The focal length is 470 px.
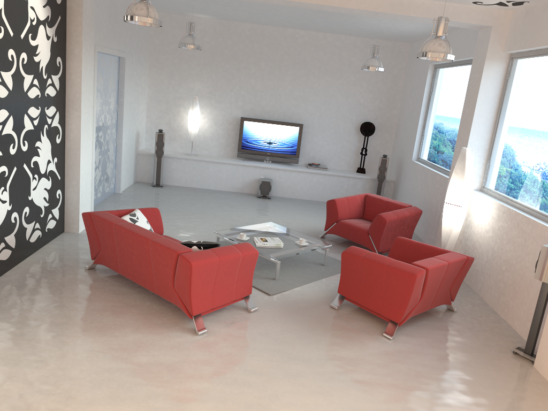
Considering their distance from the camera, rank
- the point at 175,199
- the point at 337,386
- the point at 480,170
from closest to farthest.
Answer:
the point at 337,386 < the point at 480,170 < the point at 175,199

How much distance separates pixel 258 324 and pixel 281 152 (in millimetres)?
6227

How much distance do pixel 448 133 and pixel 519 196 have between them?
2.55 m

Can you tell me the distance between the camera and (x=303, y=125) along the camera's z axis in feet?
34.4

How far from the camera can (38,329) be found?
4.06 m

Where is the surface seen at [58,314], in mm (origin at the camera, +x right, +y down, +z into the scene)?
(-1970, 1001, 4341)

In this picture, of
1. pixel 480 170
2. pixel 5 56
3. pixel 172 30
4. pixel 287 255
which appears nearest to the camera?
pixel 5 56

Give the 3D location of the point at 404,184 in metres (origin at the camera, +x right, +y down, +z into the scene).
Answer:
(2.61, -0.42, 9.51)

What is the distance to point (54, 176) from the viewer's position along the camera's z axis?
6.03 meters

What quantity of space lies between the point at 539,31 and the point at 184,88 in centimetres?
701

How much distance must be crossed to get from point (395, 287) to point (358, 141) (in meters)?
6.42

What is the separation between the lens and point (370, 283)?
4858 mm

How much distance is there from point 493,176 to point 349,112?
15.4ft

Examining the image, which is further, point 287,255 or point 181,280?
point 287,255

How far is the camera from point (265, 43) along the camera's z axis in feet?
33.0

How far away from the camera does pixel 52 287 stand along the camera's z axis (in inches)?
191

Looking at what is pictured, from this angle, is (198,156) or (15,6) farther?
(198,156)

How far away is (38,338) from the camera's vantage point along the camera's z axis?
3934mm

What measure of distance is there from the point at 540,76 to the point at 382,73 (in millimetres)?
5112

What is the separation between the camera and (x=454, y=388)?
12.9 ft

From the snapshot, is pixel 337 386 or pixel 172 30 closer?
pixel 337 386

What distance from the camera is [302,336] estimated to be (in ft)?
14.6

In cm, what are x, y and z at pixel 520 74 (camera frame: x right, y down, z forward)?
(302, -161, 580)
